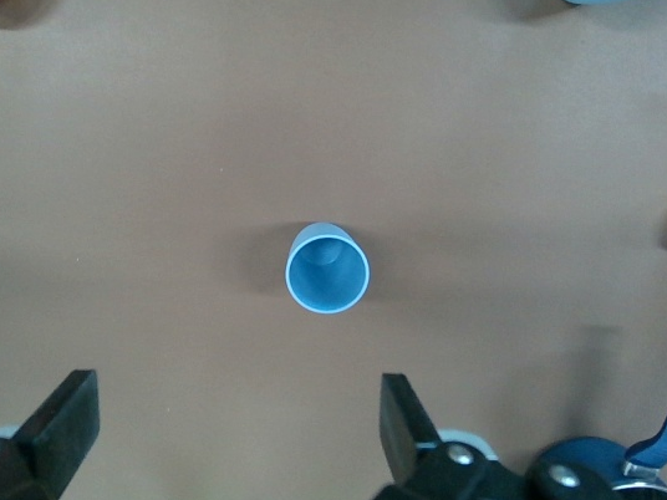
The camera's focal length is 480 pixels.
**Question:** Distance, please: fingertips to the light-blue cup at <326, 266>.
**Answer:** About 39.2 cm.

